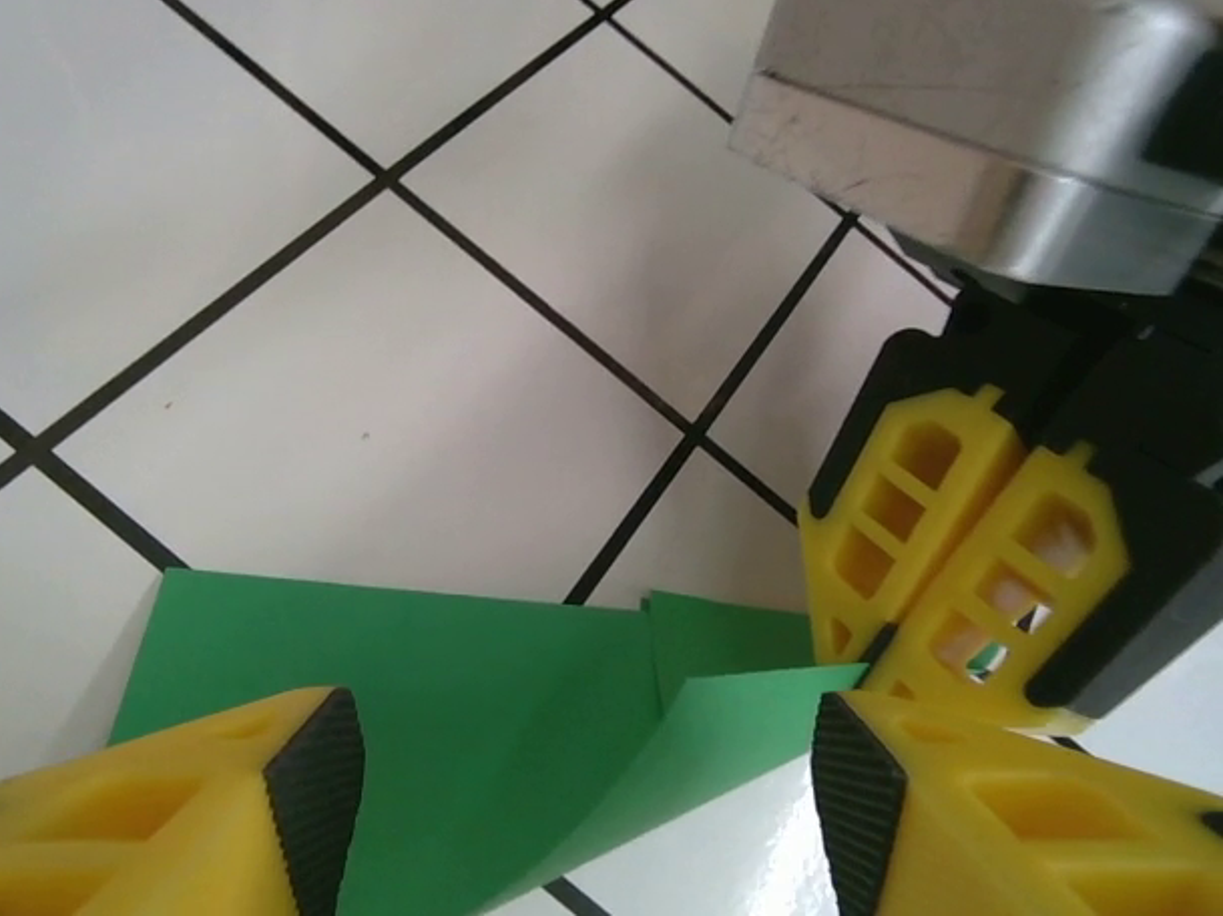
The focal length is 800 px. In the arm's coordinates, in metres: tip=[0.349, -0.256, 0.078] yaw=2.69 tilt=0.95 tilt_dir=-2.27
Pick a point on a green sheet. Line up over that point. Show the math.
Green sheet: pixel (537, 734)
Going straight down, the gripper lands at: (474, 761)
Gap right in the image ~ 0.012 m
Gap up in the image ~ 0.005 m
Image right, in the arm's axes = (cos(yaw), sin(yaw)) = (cos(2.69), sin(2.69)) = (-0.900, 0.436)
Image up, in the arm's axes = (-sin(yaw), cos(yaw)) = (-0.436, -0.900)
Move = gap right * image right + gap up * image up = 0.012 * (-0.900, 0.436) + 0.005 * (-0.436, -0.900) = (-0.013, 0.001) m
Goal = tip + move = (0.349, -0.256) + (-0.013, 0.001) = (0.336, -0.255) m
Length of the move = sqrt((-0.013)**2 + 0.001**2) = 0.013 m
Already lined up (within 0.02 m)? 0.013 < 0.02, so yes
